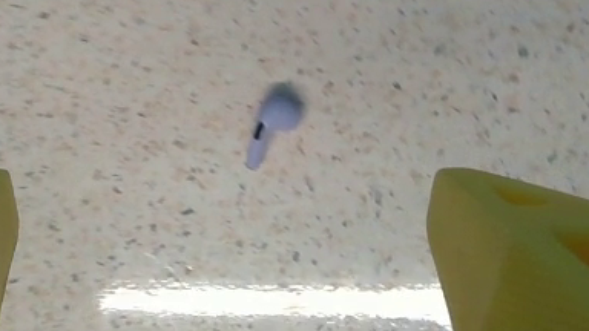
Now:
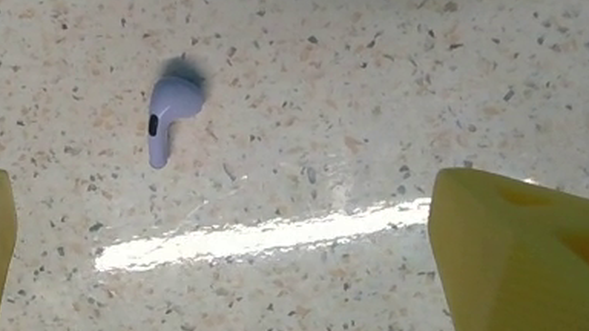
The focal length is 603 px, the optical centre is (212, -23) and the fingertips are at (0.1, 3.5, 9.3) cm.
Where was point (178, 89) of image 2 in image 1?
[282, 106]
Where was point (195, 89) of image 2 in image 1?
[295, 109]
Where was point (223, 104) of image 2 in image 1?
[314, 126]
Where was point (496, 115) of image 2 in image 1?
[539, 172]
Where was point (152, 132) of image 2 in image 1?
[257, 137]
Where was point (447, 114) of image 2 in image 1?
[498, 164]
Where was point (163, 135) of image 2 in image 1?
[263, 142]
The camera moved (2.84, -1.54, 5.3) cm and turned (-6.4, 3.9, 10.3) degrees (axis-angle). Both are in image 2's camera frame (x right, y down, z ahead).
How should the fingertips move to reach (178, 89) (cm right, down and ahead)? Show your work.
Match in image 1: (282, 106)
Lens distortion: small
Corrected for the turn = (282, 106) rotated by (6.4, -3.9, -10.3) degrees = (255, 26)
Disparity in x = 255 − 178 = 77 px
Pixels from centre = 255 − 212 = 43 px
Depth = (focal length × move right − pixels from centre × move ahead) / disparity = (603 × 2.84 − 43 × 5.3) / 77 = (1712.52 − 227.9) / 77 = 1484.62 / 77 = 19.3 cm
Right of the camera = (x − centre x) × depth / focal length = (178 − 212) × 19.3 / 603 = -1.1 cm
Down from the camera = (y − centre y) × depth / focal length = (89 − (-23)) × 19.3 / 603 = 3.6 cm
Offset = (right, down, depth) − fingertips = (-1.1, 3.6, 19.3) − (0.1, 3.5, 9.3) = (-1.2, 0.1, 10.0) cm
Would closing now pinch that exact spot? no
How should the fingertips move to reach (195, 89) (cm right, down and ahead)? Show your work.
Match in image 1: (295, 109)
Lens distortion: small
Corrected for the turn = (295, 109) rotated by (6.4, -3.9, -10.3) degrees = (268, 27)
Disparity in x = 268 − 195 = 73 px
Pixels from centre = 268 − 212 = 56 px
Depth = (focal length × move right − pixels from centre × move ahead) / disparity = (603 × 2.84 − 56 × 5.3) / 73 = (1712.52 − 296.8) / 73 = 1415.72 / 73 = 19.4 cm
Right of the camera = (x − centre x) × depth / focal length = (195 − 212) × 19.4 / 603 = -0.5 cm
Down from the camera = (y − centre y) × depth / focal length = (89 − (-23)) × 19.4 / 603 = 3.6 cm
Offset = (right, down, depth) − fingertips = (-0.5, 3.6, 19.4) − (0.1, 3.5, 9.3) = (-0.6, 0.1, 10.1) cm
Would closing now pinch that exact spot? no
